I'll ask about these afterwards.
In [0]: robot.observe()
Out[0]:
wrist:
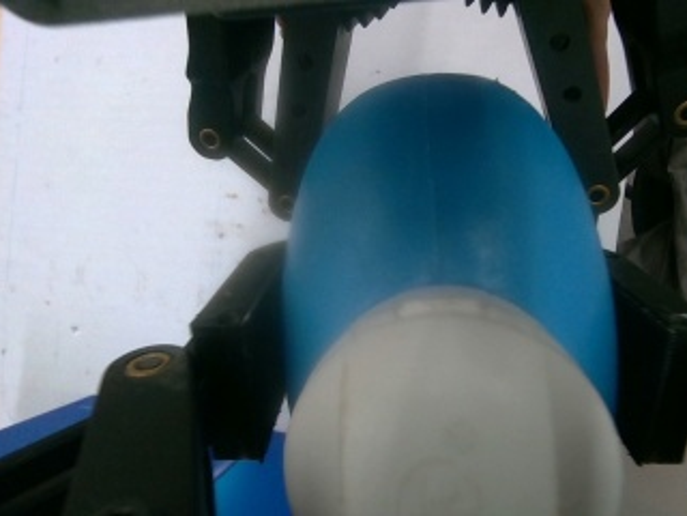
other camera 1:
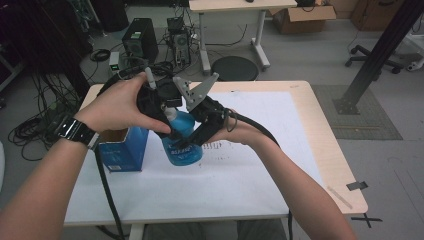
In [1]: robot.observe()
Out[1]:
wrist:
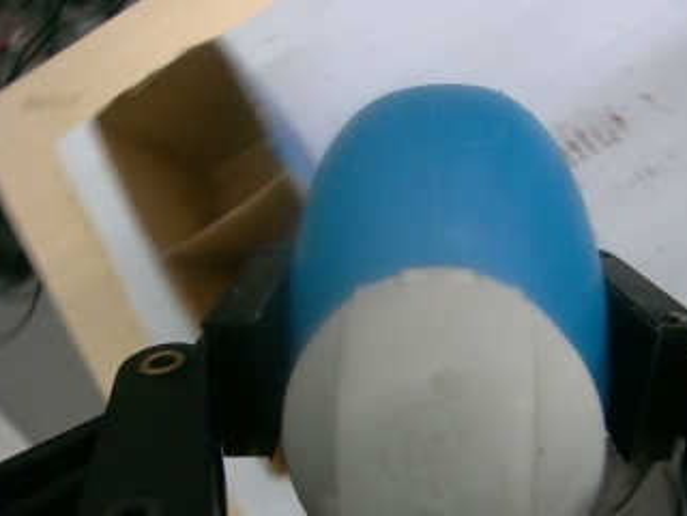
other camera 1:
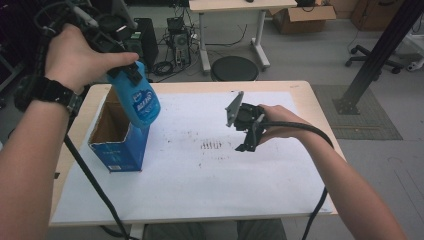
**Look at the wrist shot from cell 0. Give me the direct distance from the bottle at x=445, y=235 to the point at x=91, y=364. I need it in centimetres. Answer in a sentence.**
The distance separating the bottle at x=445, y=235 and the point at x=91, y=364 is roughly 41.0cm.

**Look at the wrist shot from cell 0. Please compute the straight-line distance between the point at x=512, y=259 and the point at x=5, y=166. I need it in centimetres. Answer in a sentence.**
The distance of the point at x=512, y=259 from the point at x=5, y=166 is about 46.6cm.

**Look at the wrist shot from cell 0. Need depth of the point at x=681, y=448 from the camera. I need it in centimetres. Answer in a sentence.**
The depth of the point at x=681, y=448 is 7.1cm.

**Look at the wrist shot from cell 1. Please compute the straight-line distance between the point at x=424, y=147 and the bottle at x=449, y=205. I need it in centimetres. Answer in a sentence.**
Between the point at x=424, y=147 and the bottle at x=449, y=205, the distance is 1.3cm.

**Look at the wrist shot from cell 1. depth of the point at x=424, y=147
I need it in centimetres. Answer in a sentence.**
The point at x=424, y=147 is at a depth of 7.9cm.

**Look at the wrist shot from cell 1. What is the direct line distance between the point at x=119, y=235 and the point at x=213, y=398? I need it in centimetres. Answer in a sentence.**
The distance from the point at x=119, y=235 to the point at x=213, y=398 is 47.1cm.

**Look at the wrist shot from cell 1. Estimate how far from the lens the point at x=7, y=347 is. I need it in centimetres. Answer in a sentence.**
Measured from the camera, the point at x=7, y=347 is 129.5cm away.

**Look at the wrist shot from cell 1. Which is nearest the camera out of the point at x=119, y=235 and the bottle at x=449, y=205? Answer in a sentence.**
Comparing the point at x=119, y=235 with the bottle at x=449, y=205, the nearer to the camera is the bottle at x=449, y=205.

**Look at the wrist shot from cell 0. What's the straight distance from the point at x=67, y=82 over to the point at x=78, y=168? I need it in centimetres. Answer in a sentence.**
The vector from the point at x=67, y=82 to the point at x=78, y=168 has a length of 7.0cm.

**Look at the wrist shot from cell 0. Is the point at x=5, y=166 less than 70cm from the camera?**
yes

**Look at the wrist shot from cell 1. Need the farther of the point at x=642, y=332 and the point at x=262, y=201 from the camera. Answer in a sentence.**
Of the point at x=642, y=332 and the point at x=262, y=201, the one farther from the camera is the point at x=262, y=201.

